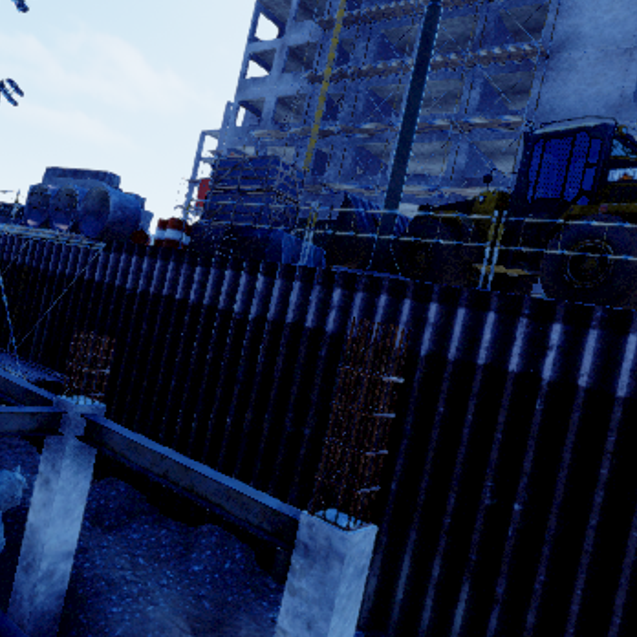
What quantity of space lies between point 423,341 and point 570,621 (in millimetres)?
4634

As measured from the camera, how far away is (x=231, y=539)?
478 inches

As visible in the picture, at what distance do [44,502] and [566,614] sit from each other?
7984mm

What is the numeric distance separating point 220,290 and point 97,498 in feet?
19.1

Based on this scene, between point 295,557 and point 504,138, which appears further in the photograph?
point 504,138

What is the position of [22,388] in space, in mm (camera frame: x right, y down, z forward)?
(-5419, 1289, 10106)

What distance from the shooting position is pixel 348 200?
663 inches

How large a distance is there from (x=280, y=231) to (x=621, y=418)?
8.23m

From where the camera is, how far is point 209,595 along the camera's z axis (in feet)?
35.7

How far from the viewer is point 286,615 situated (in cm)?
630

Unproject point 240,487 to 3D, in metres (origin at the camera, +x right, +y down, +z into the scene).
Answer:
(-1.00, 2.09, 7.17)

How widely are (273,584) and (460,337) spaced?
597 cm

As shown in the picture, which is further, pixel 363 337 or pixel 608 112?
pixel 608 112

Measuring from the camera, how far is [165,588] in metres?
10.8

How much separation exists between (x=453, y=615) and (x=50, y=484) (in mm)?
6797

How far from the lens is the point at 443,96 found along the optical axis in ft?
136

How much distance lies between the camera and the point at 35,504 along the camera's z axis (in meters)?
8.99

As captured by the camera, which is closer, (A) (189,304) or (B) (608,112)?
(A) (189,304)

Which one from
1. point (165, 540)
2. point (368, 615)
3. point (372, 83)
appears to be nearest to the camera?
point (368, 615)

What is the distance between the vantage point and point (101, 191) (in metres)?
17.7

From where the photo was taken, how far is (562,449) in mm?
9299

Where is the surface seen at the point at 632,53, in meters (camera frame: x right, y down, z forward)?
(15.92, -13.68, 32.38)

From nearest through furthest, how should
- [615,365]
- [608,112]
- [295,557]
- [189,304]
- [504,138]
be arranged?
[295,557] → [615,365] → [189,304] → [608,112] → [504,138]
